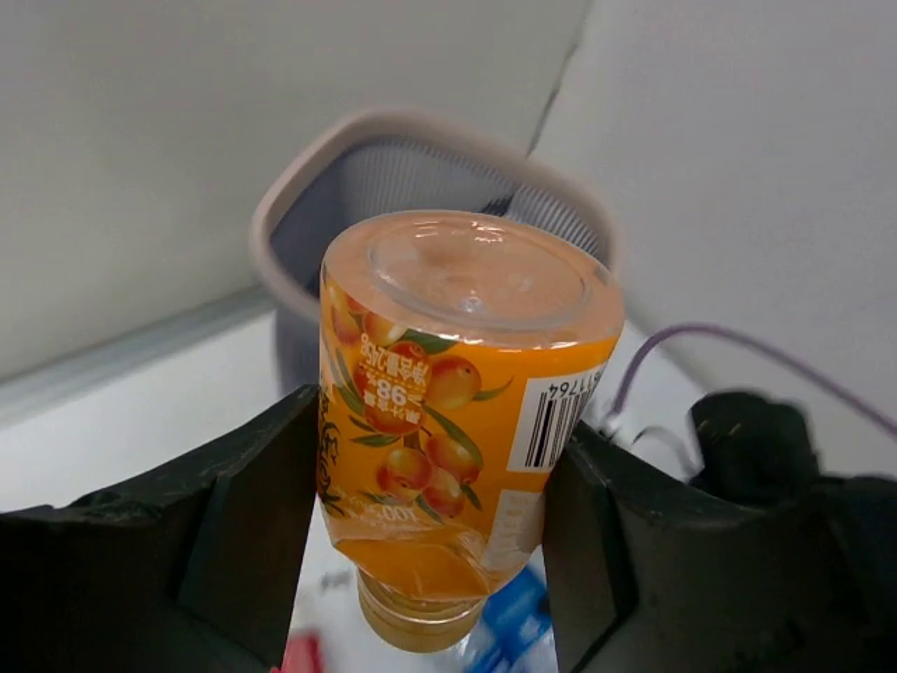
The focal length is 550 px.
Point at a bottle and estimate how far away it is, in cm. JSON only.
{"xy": [471, 328], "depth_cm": 9.0}
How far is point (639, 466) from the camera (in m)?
0.092
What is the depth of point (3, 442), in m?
0.517
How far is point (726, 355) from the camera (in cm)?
75.5
